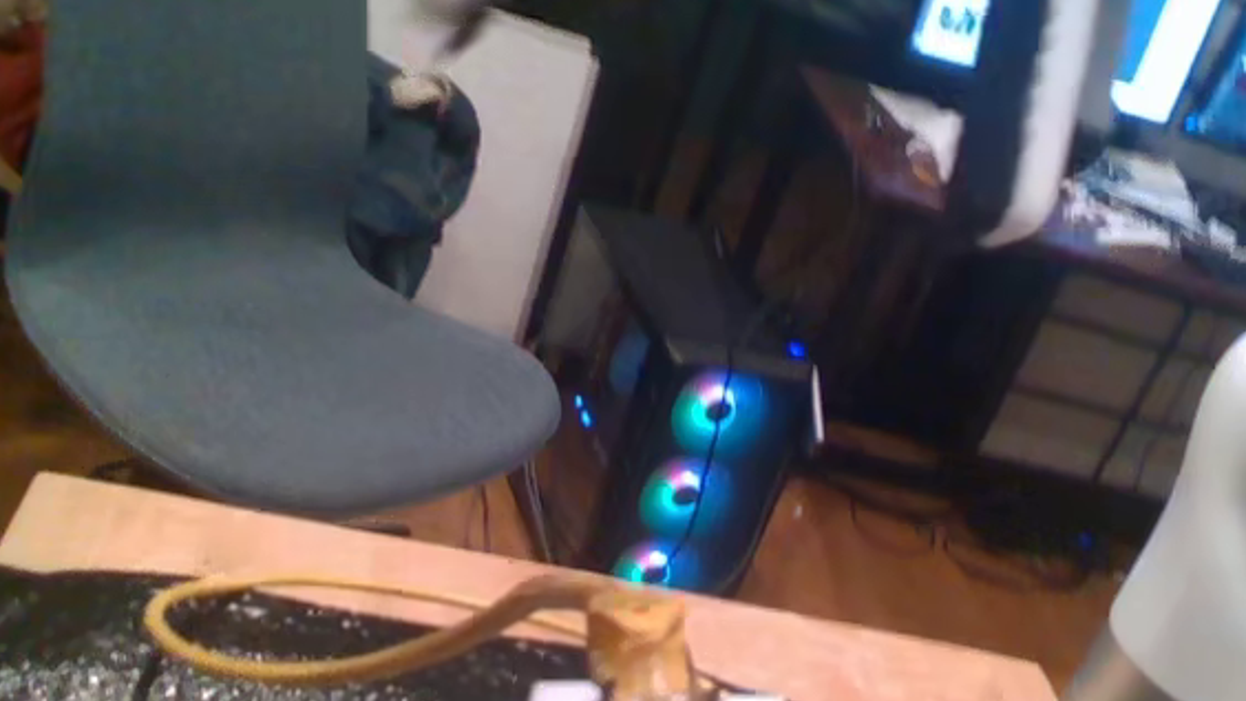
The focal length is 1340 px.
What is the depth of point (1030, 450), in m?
2.888
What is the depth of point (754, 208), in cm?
212.9
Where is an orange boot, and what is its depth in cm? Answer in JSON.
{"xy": [635, 640], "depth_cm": 13.5}
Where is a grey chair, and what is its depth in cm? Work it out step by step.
Pixel: (241, 275)
Opposite edges: (7, 277), (365, 142)
Apparent span = √((365 - 7)² + (277 - 142)²) = 383 px
Actual span ≈ 39.7 cm
Depth = focal length × actual span / apparent span = 1340 × 39.7 / 383 = 138.9 cm
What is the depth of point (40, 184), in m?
1.188
